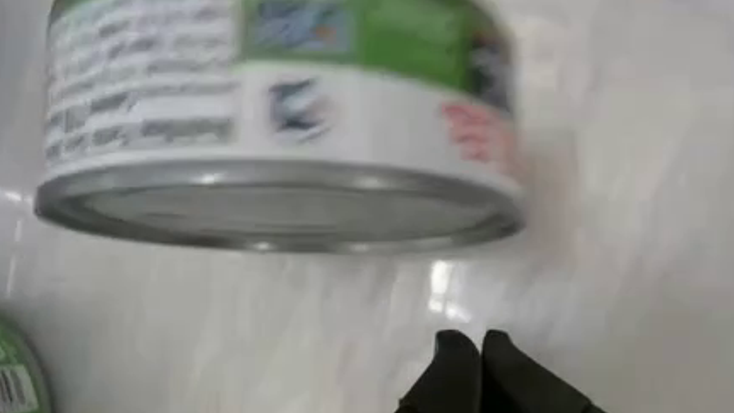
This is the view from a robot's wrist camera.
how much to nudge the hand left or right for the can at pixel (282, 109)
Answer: Looks like 1.0 inches to the left.
